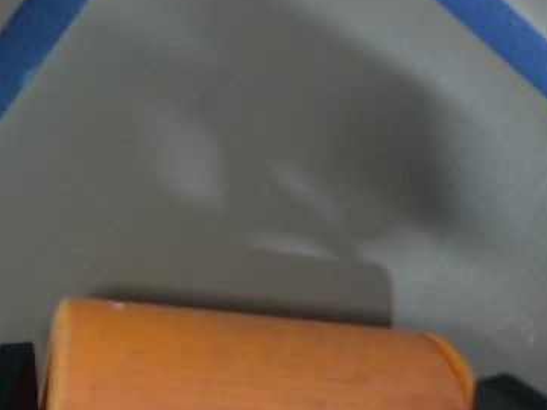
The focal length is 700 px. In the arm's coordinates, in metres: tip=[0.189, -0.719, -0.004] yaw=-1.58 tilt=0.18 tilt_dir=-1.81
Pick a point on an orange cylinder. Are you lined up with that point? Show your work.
Orange cylinder: at (252, 381)
Spot straight below the gripper: (251, 353)
Error right in the image ≈ -0.006 m
Error up in the image ≈ 0.010 m (measured parallel to the ground, though from here the point appears below the landing spot)
Image right, in the arm's axes = (cos(yaw), sin(yaw)) = (cos(-1.58), sin(-1.58)) = (-0.009, -1.000)
Image up, in the arm's axes = (-sin(yaw), cos(yaw)) = (1.000, -0.009)
Move = error right · image right + error up · image up = -0.006 · (-0.009, -1.000) + 0.010 · (1.000, -0.009) = (0.010, 0.006) m
Goal = tip + move = (0.189, -0.719) + (0.010, 0.006) = (0.199, -0.713) m
Distance to move = √(0.010² + 0.006²) = 0.012 m
Lined up (within 0.02 m)? 0.012 < 0.02, so yes
